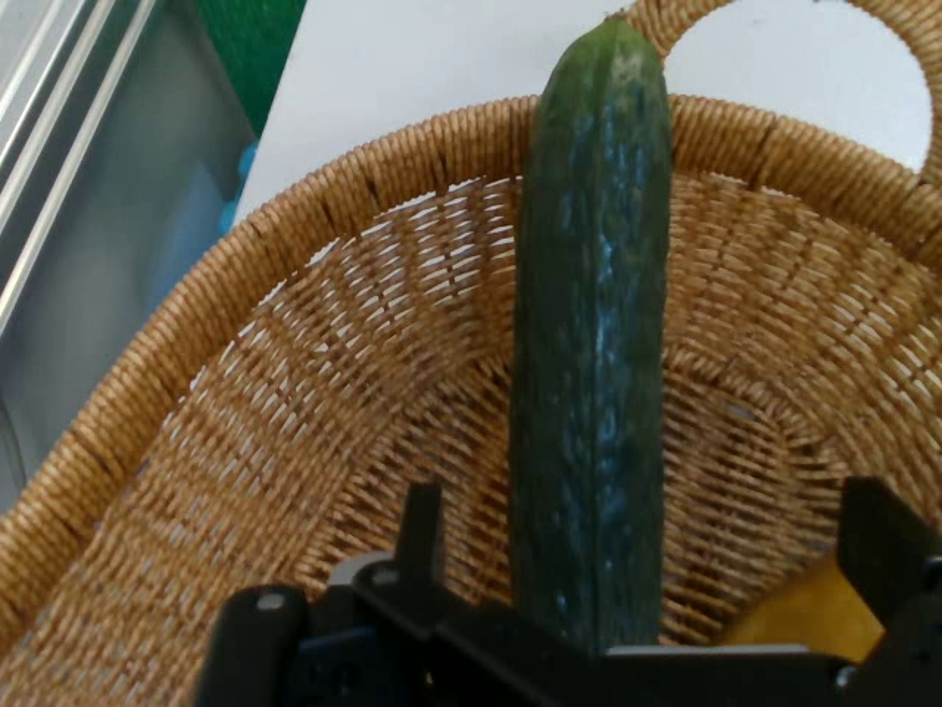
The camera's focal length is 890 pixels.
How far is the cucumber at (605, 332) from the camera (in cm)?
22.4
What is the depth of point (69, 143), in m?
0.47
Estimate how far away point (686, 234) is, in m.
0.28
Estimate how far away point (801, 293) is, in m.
0.28
